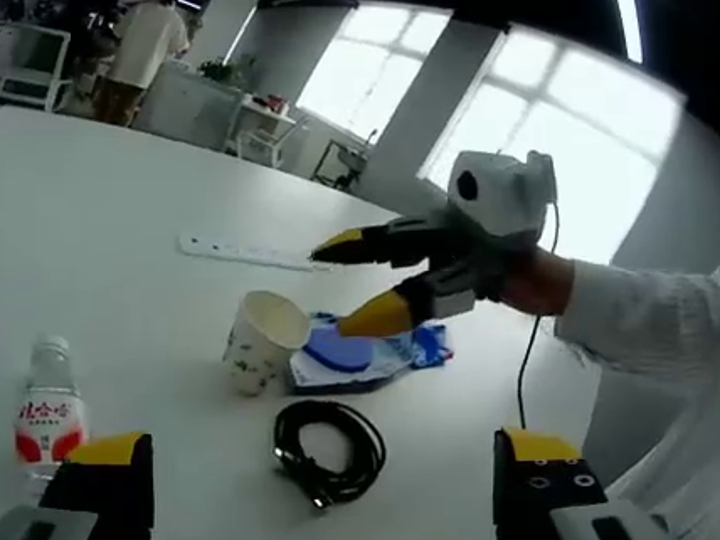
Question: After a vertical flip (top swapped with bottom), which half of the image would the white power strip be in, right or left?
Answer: Left.

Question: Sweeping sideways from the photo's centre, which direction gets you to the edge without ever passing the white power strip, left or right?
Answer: Right.

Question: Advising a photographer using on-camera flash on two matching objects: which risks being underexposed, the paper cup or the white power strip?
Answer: The white power strip.

